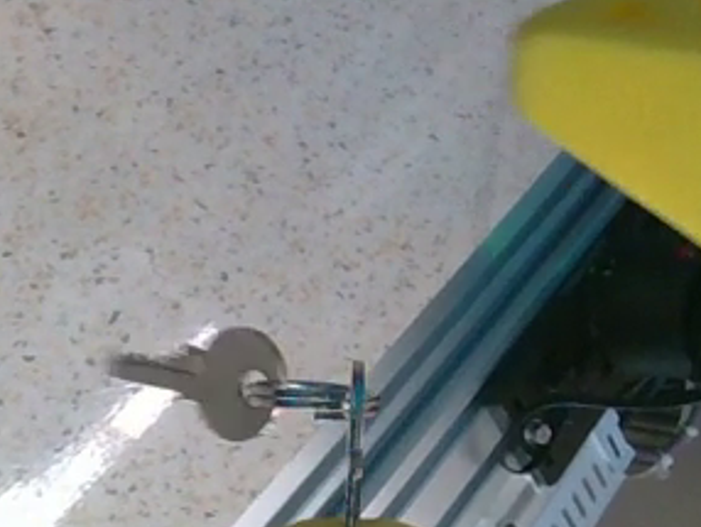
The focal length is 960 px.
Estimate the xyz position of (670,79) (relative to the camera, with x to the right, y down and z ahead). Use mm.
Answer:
(38, -22, 112)

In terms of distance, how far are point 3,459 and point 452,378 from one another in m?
0.22

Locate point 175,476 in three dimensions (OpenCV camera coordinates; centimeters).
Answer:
(-6.6, 8.0, 36.4)

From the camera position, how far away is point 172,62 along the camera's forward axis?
1.175ft

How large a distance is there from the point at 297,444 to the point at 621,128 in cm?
30.0

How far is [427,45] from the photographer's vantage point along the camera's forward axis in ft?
1.46

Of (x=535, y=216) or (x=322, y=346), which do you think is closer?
(x=322, y=346)

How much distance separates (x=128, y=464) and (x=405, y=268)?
0.15 meters

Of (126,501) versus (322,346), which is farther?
(322,346)

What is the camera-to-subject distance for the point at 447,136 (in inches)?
17.87

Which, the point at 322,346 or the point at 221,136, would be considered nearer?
the point at 221,136

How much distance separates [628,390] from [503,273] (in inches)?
3.57

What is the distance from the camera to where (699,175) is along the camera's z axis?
0.388 feet

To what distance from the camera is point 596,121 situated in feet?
0.40

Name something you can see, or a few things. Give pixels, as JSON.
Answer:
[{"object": "thin metal key", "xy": [354, 481]}]

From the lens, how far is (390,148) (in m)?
0.43

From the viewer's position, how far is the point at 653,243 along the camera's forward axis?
495 millimetres

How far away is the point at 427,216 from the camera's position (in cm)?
44.7
